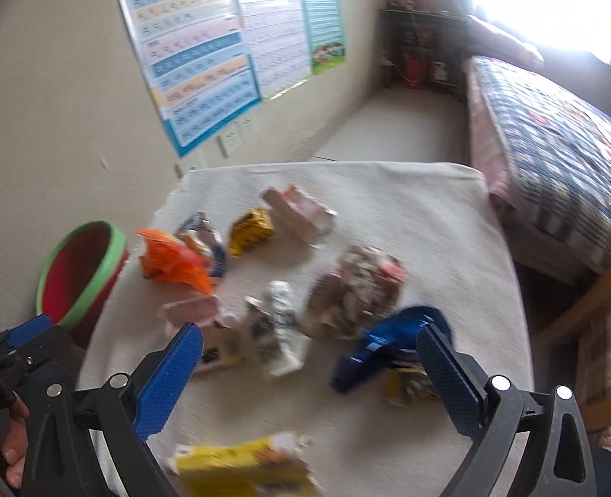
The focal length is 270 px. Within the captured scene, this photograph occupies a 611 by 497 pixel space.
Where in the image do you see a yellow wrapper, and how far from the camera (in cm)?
(244, 468), 13.4 cm

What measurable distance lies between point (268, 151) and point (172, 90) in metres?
0.500

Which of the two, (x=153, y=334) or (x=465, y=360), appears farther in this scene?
(x=153, y=334)

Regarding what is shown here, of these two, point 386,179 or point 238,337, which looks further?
point 386,179

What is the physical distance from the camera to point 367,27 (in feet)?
4.368

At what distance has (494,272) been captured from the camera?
0.256 m

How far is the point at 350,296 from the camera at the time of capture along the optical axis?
21.7cm

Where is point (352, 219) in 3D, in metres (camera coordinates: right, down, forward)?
(0.060, -0.037, 0.338)

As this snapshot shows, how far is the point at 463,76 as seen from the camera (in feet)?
4.947

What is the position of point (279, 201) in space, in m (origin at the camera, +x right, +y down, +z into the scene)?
(-0.033, -0.059, 0.331)

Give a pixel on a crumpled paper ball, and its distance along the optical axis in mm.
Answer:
(356, 294), 210 mm

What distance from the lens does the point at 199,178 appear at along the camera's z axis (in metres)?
0.461

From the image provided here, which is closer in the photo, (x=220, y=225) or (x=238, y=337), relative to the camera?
(x=238, y=337)

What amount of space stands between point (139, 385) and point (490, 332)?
0.289 metres

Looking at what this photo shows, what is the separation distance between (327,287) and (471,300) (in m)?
0.158

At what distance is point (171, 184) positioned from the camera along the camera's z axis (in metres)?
0.669

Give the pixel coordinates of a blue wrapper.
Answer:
[389, 346]

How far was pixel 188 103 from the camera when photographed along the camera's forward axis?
0.611m

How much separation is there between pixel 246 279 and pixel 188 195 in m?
0.231

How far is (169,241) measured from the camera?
0.256 m

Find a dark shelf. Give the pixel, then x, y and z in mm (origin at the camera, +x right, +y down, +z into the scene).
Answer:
(420,46), at (959, -1701, 1597)

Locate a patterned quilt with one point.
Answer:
(568, 156)
